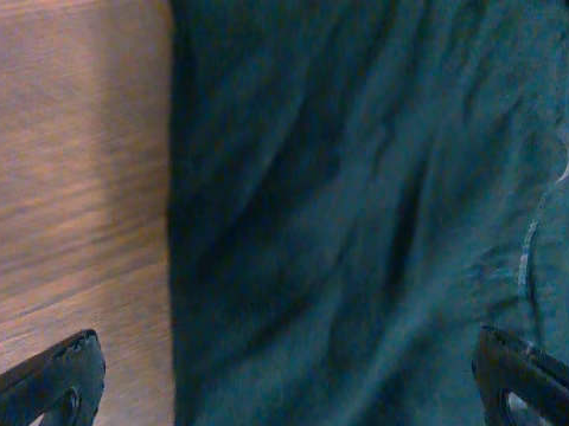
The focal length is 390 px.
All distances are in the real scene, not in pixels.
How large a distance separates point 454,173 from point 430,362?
90mm

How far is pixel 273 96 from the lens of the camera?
0.162 m

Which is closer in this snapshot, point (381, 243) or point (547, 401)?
point (547, 401)

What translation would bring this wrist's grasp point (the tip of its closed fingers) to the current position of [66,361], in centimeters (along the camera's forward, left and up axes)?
(-1.4, 4.7, 0.3)

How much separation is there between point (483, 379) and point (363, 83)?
13.0cm

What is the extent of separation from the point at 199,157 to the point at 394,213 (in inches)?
3.50

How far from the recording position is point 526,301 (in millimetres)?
191

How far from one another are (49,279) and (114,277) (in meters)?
0.021

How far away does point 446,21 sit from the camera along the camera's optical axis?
0.189 metres

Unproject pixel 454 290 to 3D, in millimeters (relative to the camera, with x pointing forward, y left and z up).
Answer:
(181, -81, -37)

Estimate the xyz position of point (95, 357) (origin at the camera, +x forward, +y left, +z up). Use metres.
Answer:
(0.094, 0.046, -0.035)

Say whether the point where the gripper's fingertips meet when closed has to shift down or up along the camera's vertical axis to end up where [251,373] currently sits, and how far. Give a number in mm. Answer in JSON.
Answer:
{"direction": "down", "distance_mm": 29}

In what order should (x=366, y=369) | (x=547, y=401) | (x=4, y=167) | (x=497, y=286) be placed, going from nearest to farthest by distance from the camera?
(x=547, y=401) < (x=4, y=167) < (x=366, y=369) < (x=497, y=286)

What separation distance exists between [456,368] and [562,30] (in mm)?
197

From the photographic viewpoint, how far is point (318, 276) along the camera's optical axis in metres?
0.162

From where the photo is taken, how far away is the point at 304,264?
6.32 inches

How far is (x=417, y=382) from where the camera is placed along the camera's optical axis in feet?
0.561

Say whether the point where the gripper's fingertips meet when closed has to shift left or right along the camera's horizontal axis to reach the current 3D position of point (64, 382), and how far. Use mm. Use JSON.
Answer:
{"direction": "left", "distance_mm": 47}

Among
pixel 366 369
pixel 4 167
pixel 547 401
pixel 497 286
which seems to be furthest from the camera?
pixel 497 286

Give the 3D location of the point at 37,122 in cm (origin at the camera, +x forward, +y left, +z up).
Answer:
(13.7, 8.8, 3.2)

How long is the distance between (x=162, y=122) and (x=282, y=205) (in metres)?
0.057

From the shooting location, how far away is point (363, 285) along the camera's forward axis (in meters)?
0.167

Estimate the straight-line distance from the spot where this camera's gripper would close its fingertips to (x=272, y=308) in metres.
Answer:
0.060

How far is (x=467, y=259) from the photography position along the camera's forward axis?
7.23 inches

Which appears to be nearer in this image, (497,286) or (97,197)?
(97,197)

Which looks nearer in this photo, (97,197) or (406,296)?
(97,197)

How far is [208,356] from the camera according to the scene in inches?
5.74
